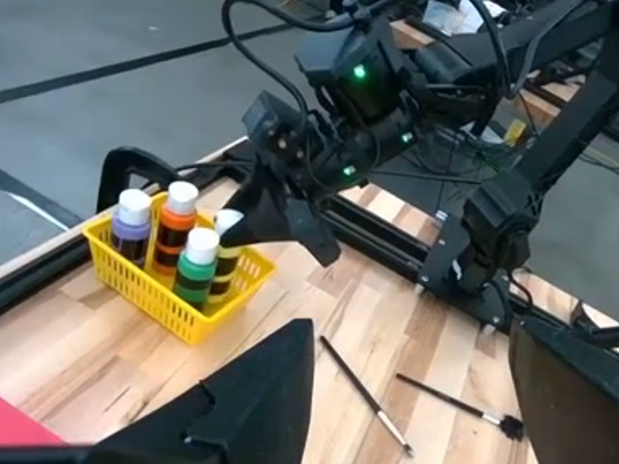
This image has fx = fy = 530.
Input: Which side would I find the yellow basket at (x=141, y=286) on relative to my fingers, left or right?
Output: Going by the photo, left.
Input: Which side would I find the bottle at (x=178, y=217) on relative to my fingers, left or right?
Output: Going by the photo, left.
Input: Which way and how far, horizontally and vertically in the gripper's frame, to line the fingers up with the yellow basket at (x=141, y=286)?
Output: It's 22.3 centimeters to the left and 13.7 centimeters down.
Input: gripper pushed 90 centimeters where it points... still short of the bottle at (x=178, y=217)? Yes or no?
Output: no
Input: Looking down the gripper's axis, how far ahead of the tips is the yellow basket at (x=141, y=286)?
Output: That'd be 33.9 centimeters.
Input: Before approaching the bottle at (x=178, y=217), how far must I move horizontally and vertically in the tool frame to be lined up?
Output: To center the bottle at (x=178, y=217) on the tool axis, the gripper moves 20.0 centimeters to the left and 8.6 centimeters down.
